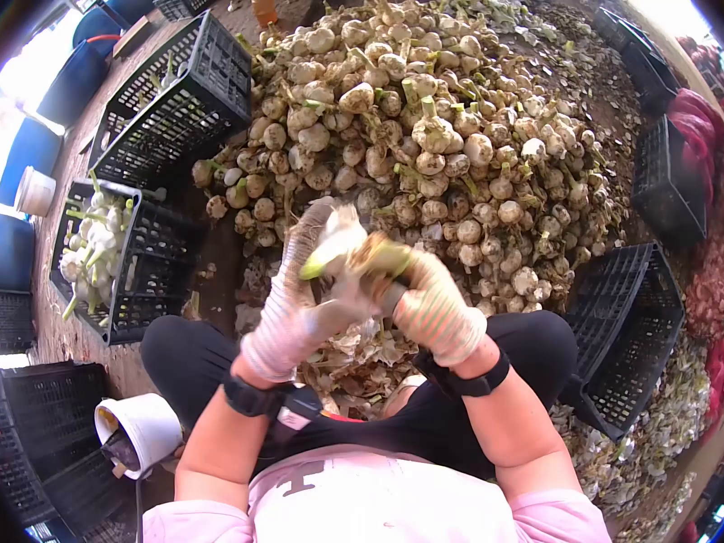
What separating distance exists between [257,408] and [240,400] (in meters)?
0.019

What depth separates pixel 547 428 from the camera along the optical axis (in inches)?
8.41

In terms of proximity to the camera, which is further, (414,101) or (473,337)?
(414,101)

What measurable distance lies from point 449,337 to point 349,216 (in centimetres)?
13.6

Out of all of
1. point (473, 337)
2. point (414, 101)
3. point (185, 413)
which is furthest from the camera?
point (414, 101)

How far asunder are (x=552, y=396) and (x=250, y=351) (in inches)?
14.14

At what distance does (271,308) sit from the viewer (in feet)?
0.749

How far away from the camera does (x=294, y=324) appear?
212mm

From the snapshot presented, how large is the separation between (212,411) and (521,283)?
59.9cm

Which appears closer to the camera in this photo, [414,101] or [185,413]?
[185,413]

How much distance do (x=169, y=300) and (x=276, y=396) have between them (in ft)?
1.490

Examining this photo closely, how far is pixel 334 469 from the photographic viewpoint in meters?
0.213

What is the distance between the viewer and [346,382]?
60.4 cm

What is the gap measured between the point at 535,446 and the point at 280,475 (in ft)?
0.867

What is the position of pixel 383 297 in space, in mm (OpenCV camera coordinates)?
(18, 21, 232)

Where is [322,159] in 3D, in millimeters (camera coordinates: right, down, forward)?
(-83, -234, 546)

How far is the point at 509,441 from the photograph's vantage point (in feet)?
0.718

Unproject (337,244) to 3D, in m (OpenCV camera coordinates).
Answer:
(-0.022, -0.024, 0.243)

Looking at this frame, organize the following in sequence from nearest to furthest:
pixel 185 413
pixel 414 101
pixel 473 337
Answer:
pixel 473 337 < pixel 185 413 < pixel 414 101

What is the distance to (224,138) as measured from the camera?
1.770 ft

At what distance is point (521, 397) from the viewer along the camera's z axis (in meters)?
0.223

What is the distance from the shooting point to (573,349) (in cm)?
26.3
